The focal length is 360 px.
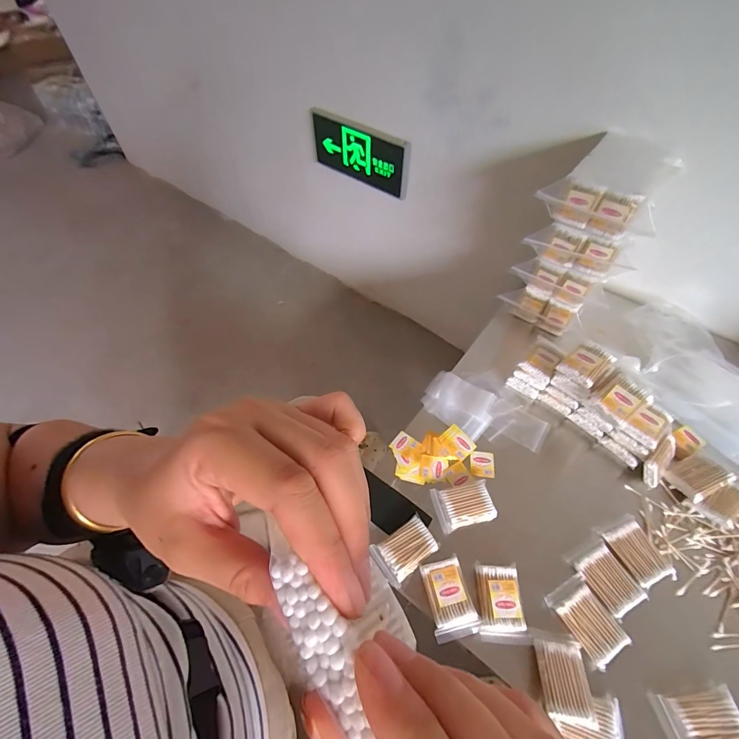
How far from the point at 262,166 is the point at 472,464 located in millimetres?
1350

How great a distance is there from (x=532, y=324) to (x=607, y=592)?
1.597ft

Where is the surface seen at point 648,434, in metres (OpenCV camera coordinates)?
(0.432, 0.100, 0.565)

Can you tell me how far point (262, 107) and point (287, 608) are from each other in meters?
1.39

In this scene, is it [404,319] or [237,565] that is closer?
[237,565]

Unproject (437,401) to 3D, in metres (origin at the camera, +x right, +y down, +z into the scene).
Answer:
(0.126, 0.060, 0.672)

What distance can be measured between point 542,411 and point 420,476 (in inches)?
10.61

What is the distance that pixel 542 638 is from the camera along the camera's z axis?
461 mm

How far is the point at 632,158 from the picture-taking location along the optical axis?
59.6cm

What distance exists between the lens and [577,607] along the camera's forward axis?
48.0 cm

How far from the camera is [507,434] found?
0.63 m

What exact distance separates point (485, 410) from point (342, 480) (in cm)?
56.4

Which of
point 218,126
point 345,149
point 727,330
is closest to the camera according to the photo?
point 727,330

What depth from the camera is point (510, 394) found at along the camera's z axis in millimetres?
683

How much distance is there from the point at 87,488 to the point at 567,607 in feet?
1.83

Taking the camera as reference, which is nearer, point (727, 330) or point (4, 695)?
point (4, 695)

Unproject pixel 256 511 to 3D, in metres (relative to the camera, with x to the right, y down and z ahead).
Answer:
(-0.154, 0.193, 0.494)

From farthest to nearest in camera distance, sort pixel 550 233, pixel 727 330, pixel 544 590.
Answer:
1. pixel 727 330
2. pixel 550 233
3. pixel 544 590

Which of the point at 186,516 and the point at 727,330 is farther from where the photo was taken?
the point at 727,330

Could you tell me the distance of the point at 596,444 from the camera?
0.63 m

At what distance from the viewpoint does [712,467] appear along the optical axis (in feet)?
1.82

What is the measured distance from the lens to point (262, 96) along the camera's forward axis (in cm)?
109.1

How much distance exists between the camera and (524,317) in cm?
77.7
